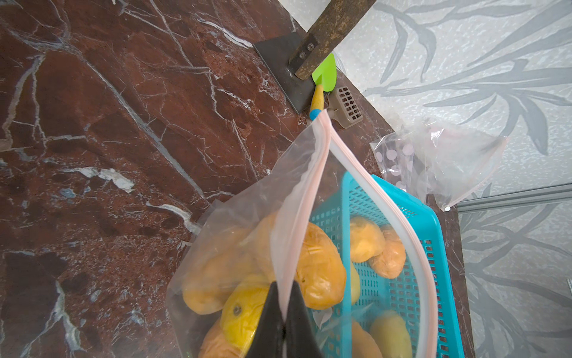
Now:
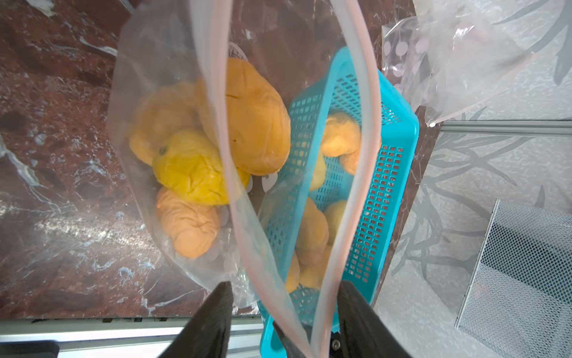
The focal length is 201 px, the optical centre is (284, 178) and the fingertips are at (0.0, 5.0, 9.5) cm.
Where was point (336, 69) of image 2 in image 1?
[347, 187]
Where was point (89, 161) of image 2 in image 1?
[131, 311]
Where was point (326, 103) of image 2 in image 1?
[346, 216]
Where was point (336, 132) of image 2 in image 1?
[359, 236]
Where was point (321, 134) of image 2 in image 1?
[348, 244]
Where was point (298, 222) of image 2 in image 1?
[349, 354]
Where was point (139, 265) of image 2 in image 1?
out of view
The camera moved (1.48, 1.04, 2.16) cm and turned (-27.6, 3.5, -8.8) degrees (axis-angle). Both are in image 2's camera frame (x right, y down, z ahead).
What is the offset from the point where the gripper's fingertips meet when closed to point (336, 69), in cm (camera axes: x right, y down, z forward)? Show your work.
In image 1: (347, 187)
Lens distortion: small, but non-square pixels can throw off triangulation
Depth: about 20.9 cm
Right of the camera: about 5.4 cm
Down from the camera: about -10.5 cm
From the fingertips = (right, down, depth) - fingertips = (5.4, -10.5, 20.9) - (0.0, 5.0, 9.5) = (5.4, -15.5, 11.4) cm
Between the fingers? no
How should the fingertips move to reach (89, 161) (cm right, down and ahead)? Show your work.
In image 1: (131, 311)
Lens distortion: small
With the camera's turn undone = (131, 311) rotated by (27.6, -3.5, 8.8) degrees = (125, 180)
Parallax in x = 125 - 89 = 36 px
Pixels from centre = 125 - 284 = -159 px
Depth = (focal length * move right - pixels from centre * move ahead) / parallax = (201 * 1.48 - (-159) * 2.16) / 36 = (297.48 - (-343.44)) / 36 = 640.92 / 36 = 17.8 cm
Right of the camera: about -17.4 cm
Down from the camera: about -1.4 cm
From the fingertips = (right, down, depth) - fingertips = (-17.4, -1.4, 17.8) - (0.0, 5.0, 9.5) = (-17.4, -6.4, 8.3) cm
Between the fingers? no
